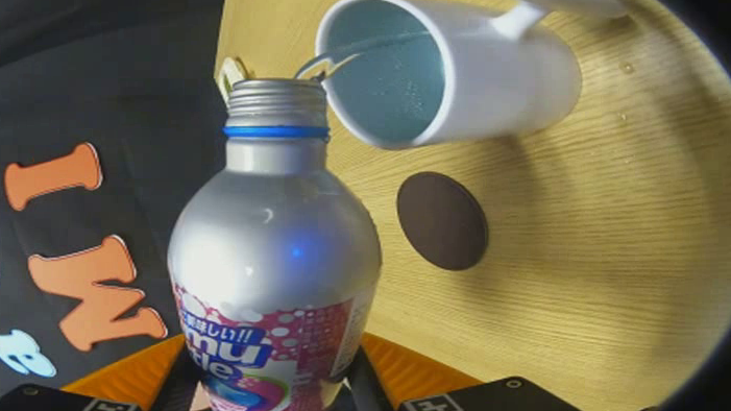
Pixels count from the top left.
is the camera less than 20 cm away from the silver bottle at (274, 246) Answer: Yes.
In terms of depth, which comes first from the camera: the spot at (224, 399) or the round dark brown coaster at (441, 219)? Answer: Of the spot at (224, 399) and the round dark brown coaster at (441, 219), nearest the camera position is the spot at (224, 399).
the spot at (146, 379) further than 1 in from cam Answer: Yes.
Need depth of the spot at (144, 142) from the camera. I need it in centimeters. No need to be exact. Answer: The range from the camera to the spot at (144, 142) is 60 cm.
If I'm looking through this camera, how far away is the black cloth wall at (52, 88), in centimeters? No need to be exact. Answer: The estimated depth of the black cloth wall at (52, 88) from the camera is 47 cm.
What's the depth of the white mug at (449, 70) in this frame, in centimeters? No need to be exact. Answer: The camera sees the white mug at (449, 70) at a depth of 8 cm.
